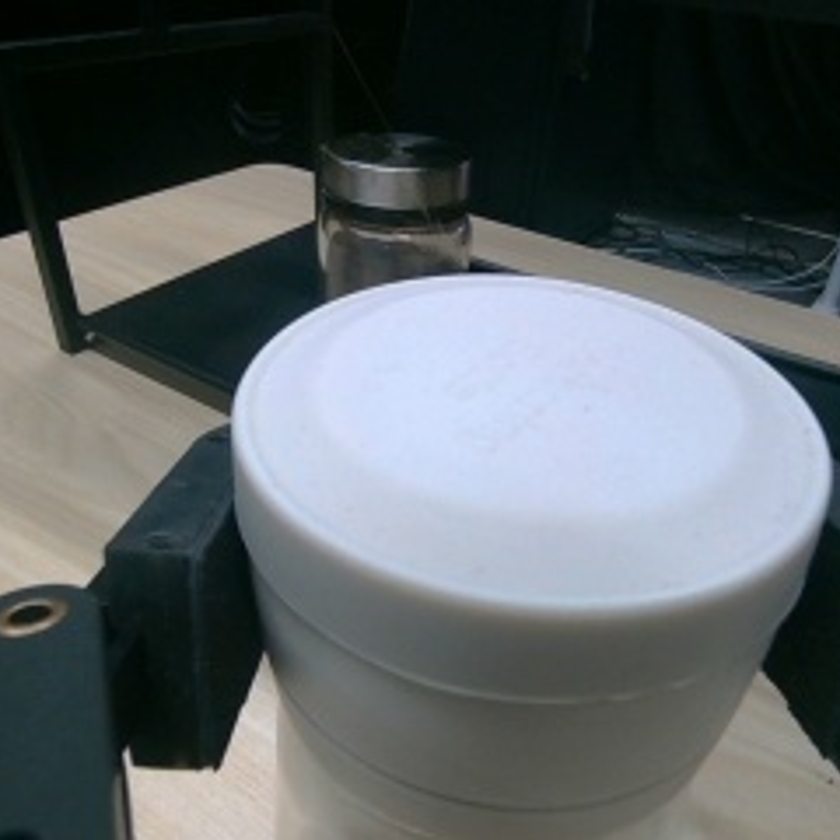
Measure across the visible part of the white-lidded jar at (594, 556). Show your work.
Real size ≈ 4.5 cm
Endpoints: (253, 556), (810, 556)
Size in the image = 810 - 253 = 557 px
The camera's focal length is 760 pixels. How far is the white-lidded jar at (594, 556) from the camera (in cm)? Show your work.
Depth = focal length · real size / size in the image = 760 · 4.5 / 557 = 6.1 cm
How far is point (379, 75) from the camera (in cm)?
170.7
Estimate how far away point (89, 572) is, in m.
0.255
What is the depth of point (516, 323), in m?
0.082
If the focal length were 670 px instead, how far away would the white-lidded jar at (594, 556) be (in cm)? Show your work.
Depth = focal length · real size / size in the image = 670 · 4.5 / 557 = 5.4 cm
